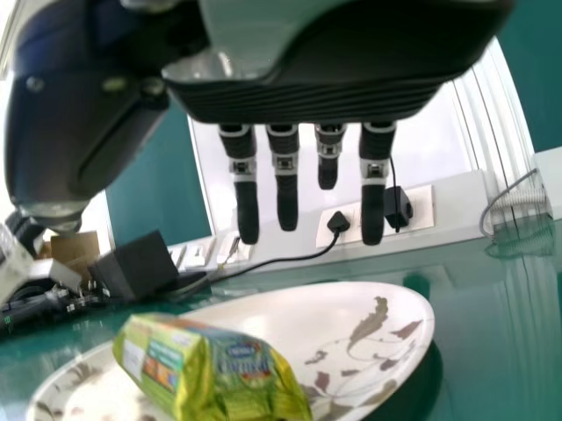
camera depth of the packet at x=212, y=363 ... 119 millimeters
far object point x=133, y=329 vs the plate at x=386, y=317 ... the plate at x=386, y=317
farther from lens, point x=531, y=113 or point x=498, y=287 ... point x=531, y=113
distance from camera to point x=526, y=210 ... 444 millimeters
